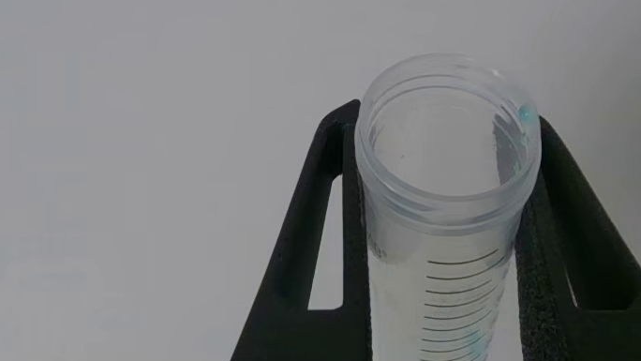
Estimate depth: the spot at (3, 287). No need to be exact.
approx. 33 centimetres
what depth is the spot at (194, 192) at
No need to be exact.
approx. 33 centimetres
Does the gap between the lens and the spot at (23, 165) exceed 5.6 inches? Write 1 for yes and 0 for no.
1
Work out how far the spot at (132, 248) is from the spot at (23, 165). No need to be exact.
approx. 7 centimetres
